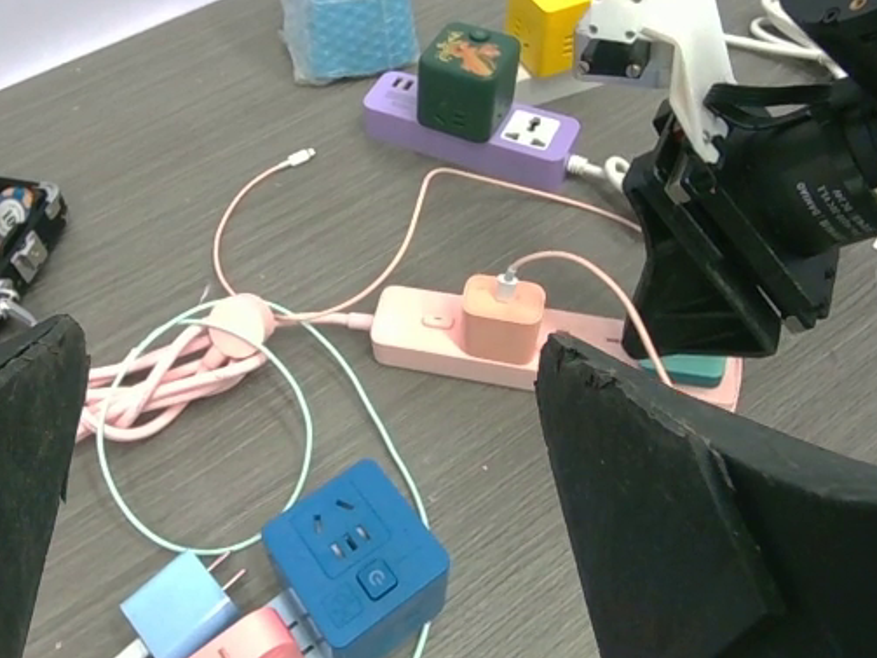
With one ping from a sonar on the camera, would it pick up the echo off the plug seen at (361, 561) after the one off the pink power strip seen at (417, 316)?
no
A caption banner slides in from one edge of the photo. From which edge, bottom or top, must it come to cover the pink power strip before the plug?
top
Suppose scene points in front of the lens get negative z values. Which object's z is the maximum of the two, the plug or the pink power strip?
the plug
